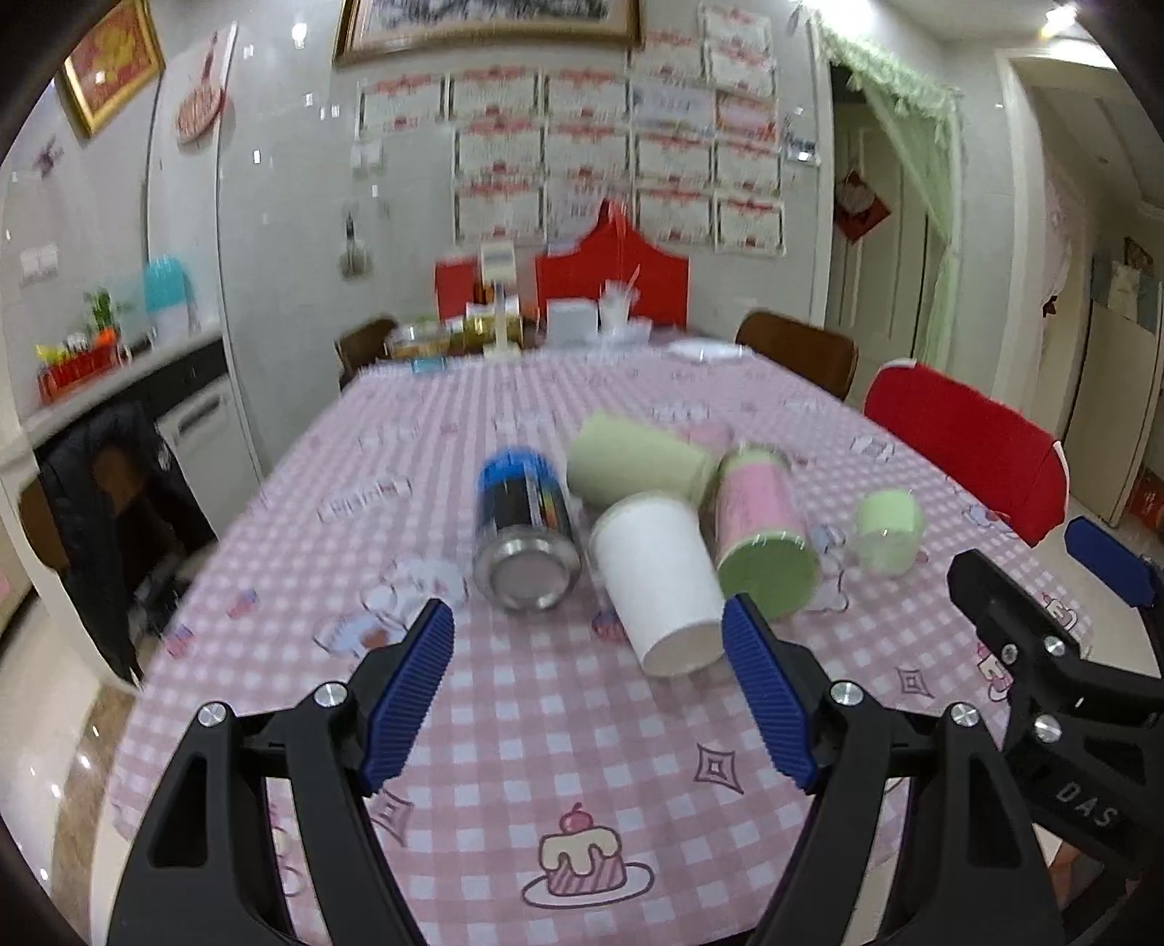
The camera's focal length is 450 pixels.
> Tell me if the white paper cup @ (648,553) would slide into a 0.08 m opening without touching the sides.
yes
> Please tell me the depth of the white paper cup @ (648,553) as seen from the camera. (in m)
0.244
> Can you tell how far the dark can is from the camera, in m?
0.255
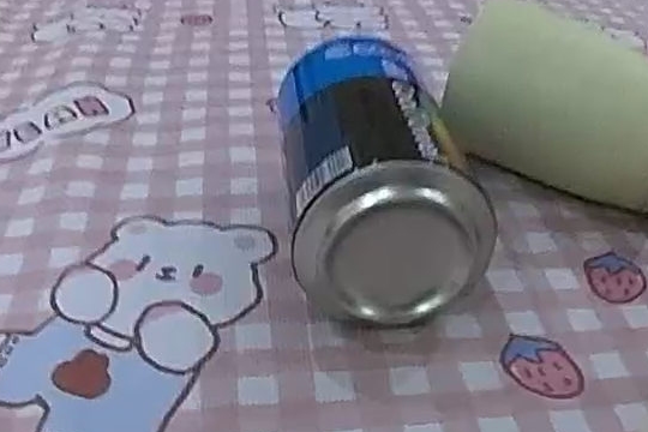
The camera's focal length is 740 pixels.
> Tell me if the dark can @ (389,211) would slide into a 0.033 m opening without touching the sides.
no
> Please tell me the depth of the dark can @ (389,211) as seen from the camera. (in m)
0.218
